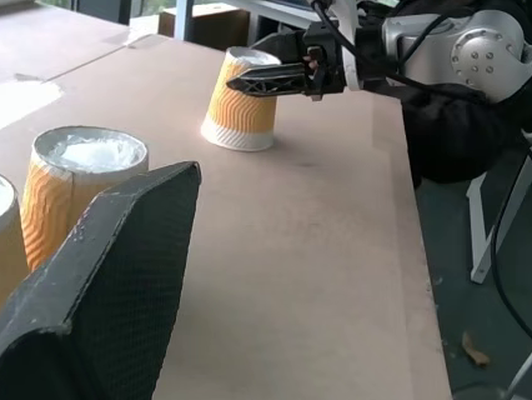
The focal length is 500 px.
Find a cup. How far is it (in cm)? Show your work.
Location: (239, 123)
Endpoints: (214, 92), (275, 107)
Size in the image = √((275 - 214)² + (107 - 92)²) = 63 px
Actual size ≈ 6.0 cm
Distance = focal length × actual size / size in the image = 500 × 6.0 / 63 = 47.6 cm
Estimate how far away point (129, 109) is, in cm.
48.5
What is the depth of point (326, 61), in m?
0.42
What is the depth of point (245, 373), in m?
0.25
